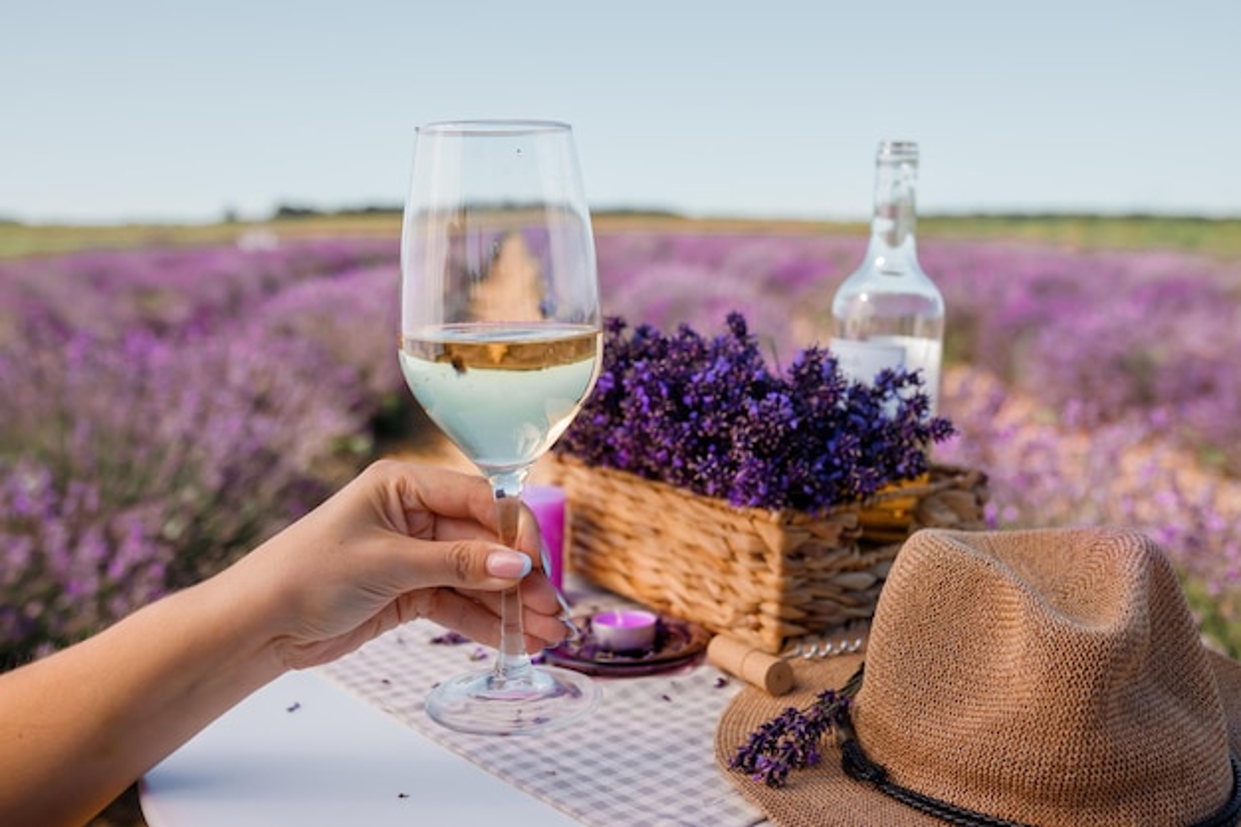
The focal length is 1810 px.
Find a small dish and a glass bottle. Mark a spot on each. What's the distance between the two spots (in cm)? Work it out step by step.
Small dish: pixel (645, 661), depth ≈ 92.5 cm
Glass bottle: pixel (891, 286), depth ≈ 104.8 cm
Difference in the image plane ≈ 24.7 cm
Depth difference = 104.8 − 92.5 = 12.3 cm
Total distance = √(difference in the image plane² + depth difference²) = √(24.7² + 12.3²) = 27.6 cm
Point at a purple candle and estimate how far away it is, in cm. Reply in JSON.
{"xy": [550, 526], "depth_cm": 104.1}
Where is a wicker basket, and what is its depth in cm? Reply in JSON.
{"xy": [750, 550], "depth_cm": 94.1}
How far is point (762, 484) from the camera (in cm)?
91.8
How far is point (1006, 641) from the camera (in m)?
0.77
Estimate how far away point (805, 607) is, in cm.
94.5
